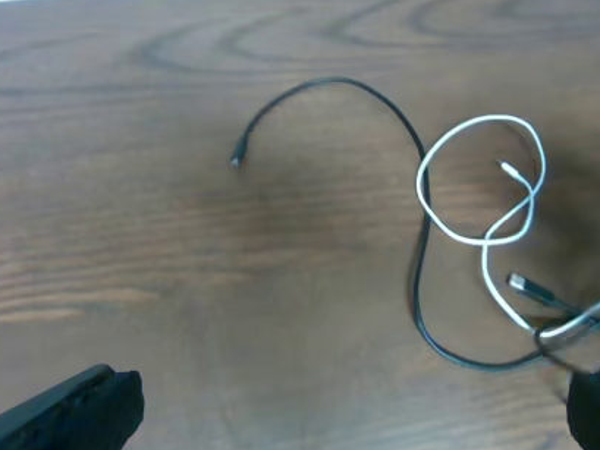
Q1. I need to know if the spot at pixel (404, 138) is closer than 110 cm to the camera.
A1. yes

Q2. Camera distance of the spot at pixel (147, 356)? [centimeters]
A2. Roughly 37.9 cm.

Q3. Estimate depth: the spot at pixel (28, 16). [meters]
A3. I'd say 0.518 m.

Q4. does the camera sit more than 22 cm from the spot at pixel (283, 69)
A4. yes

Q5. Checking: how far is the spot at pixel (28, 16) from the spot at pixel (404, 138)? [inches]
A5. 15.8 in

